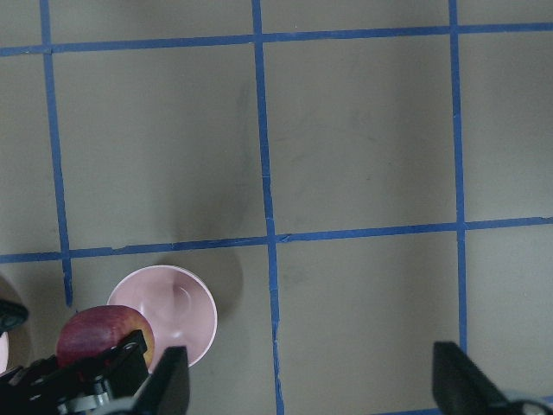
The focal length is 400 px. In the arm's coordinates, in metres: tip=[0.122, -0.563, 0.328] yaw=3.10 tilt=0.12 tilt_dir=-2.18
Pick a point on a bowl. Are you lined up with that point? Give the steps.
Bowl: at (175, 302)
Going straight down, the gripper lands at: (274, 255)
Gap right in the image ≈ -0.120 m
Gap up in the image ≈ -0.054 m
Image right, in the arm's axes = (cos(yaw), sin(yaw)) = (cos(3.10), sin(3.10)) = (-0.999, 0.042)
Image up, in the arm's axes = (-sin(yaw), cos(yaw)) = (-0.042, -0.999)
Move = gap right · image right + gap up · image up = -0.120 · (-0.999, 0.042) + (-0.054) · (-0.042, -0.999) = (0.122, 0.049) m
Target = tip + move = (0.122, -0.563) + (0.122, 0.049) = (0.244, -0.514) m
Length of the move = √(0.122² + 0.049²) = 0.131 m
Lined up (within 0.02 m)? 0.131 ≥ 0.02, so no
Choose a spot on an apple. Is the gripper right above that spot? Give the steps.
Apple: at (97, 328)
Going straight down, the gripper lands at: (274, 255)
Gap right in the image ≈ -0.156 m
Gap up in the image ≈ -0.041 m
Image right, in the arm's axes = (cos(yaw), sin(yaw)) = (cos(3.10), sin(3.10)) = (-0.999, 0.042)
Image up, in the arm's axes = (-sin(yaw), cos(yaw)) = (-0.042, -0.999)
Move = gap right · image right + gap up · image up = -0.156 · (-0.999, 0.042) + (-0.041) · (-0.042, -0.999) = (0.158, 0.034) m
Target = tip + move = (0.122, -0.563) + (0.158, 0.034) = (0.280, -0.529) m
Length of the move = √(0.158² + 0.034²) = 0.162 m
Lined up (within 0.02 m)? 0.162 ≥ 0.02, so no
